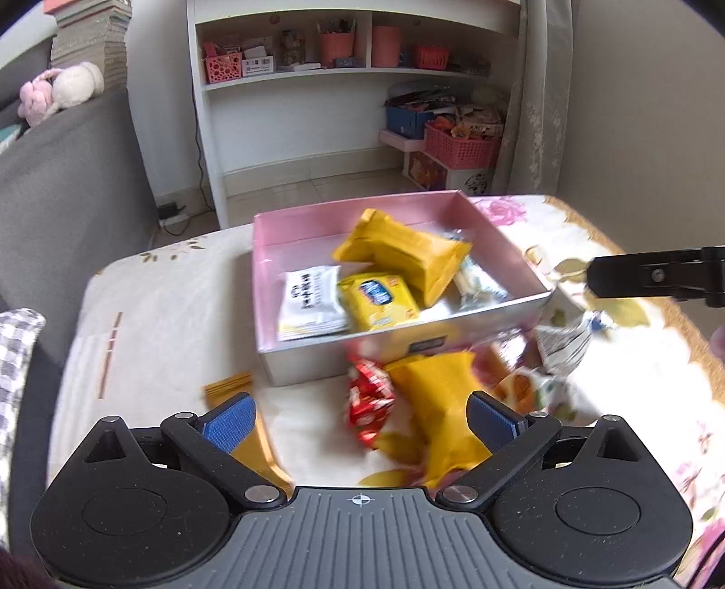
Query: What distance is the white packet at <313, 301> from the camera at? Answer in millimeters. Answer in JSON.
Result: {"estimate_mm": 301}
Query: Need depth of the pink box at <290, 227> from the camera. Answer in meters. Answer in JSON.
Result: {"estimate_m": 0.377}
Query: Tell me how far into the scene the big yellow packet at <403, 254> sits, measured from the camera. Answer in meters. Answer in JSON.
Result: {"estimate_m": 0.310}
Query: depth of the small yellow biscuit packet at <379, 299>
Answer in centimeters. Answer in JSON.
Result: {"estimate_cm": 29.1}
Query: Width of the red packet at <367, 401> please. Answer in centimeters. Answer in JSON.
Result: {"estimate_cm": 3.2}
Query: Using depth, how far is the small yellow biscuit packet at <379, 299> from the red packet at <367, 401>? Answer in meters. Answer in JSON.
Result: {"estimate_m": 0.101}
